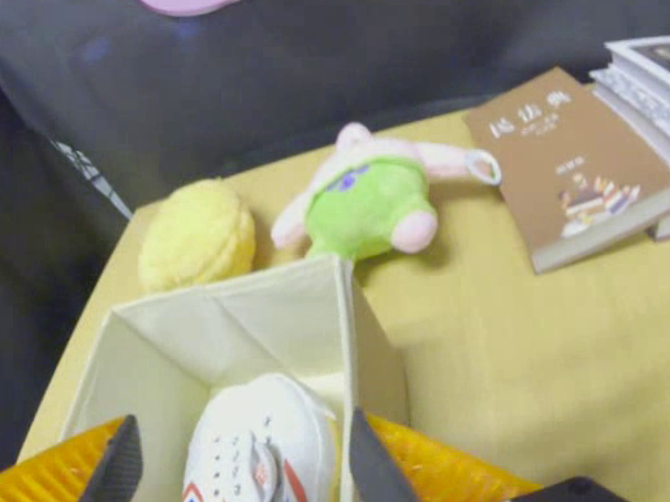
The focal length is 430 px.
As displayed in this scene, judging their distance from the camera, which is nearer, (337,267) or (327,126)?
(337,267)

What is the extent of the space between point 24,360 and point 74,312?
0.557ft

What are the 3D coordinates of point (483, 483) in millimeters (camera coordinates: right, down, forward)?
(43, 69, 93)

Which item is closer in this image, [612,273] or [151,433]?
[151,433]

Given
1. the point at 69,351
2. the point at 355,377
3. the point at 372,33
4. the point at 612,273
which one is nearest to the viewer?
the point at 355,377

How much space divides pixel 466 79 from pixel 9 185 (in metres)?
0.899

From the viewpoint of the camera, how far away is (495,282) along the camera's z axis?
39.2 centimetres

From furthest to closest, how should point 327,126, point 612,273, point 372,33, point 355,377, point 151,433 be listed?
point 327,126 → point 372,33 → point 612,273 → point 151,433 → point 355,377

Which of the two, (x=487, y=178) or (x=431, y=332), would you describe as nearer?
(x=431, y=332)

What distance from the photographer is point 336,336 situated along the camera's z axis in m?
0.321

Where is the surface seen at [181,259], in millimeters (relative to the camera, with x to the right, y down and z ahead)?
(-173, 11, 462)

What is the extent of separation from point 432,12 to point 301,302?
61.4 centimetres

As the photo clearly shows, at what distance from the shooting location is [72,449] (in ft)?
0.313

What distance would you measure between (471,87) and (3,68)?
3.094ft

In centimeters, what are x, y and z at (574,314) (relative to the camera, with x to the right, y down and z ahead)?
(21.7, 6.1, 33.6)

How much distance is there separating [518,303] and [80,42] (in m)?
0.857

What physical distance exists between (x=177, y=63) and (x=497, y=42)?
575mm

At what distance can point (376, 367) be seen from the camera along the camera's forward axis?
0.250 metres

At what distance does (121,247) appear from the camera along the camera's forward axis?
709mm

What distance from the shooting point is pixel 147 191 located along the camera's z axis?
897mm

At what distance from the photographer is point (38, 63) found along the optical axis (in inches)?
24.78

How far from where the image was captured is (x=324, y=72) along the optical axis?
698 mm

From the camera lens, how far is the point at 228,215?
1.598ft
